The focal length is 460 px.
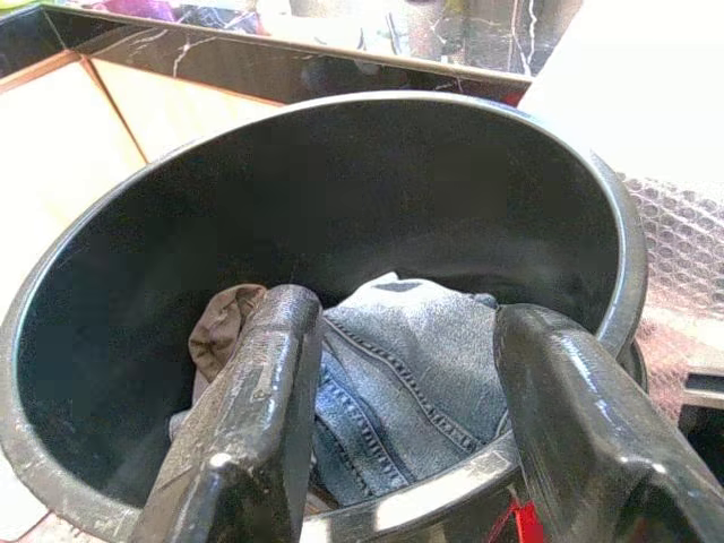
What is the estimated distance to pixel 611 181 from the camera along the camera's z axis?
20.4cm

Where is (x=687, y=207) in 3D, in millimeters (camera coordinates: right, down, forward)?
(169, -35, 251)

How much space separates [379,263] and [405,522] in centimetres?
31.7

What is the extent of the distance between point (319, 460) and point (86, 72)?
42.62 inches

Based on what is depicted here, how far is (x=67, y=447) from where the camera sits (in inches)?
7.43

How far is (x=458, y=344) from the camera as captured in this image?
0.352 m

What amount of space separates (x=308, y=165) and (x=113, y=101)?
0.885 meters

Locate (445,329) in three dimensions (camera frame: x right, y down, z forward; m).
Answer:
(0.055, 0.046, 0.363)

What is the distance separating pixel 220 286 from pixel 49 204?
3.276 feet

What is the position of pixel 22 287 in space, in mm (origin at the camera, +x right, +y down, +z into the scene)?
(-190, 9, 242)

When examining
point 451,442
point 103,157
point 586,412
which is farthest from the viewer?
point 103,157

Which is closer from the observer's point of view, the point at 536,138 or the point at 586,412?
the point at 586,412

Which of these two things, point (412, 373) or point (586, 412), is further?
point (412, 373)

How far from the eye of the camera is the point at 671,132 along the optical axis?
25.1cm

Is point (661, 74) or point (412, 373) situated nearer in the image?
point (661, 74)

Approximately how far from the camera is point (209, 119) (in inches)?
34.62

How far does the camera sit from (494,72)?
1.479ft

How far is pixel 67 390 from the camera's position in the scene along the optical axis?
0.241 metres

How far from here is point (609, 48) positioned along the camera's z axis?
260mm

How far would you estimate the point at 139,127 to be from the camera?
101.5 centimetres

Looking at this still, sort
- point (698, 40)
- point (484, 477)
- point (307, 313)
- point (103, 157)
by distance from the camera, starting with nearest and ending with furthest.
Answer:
point (307, 313) < point (484, 477) < point (698, 40) < point (103, 157)

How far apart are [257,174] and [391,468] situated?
0.245 metres

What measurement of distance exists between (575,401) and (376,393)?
27.9cm
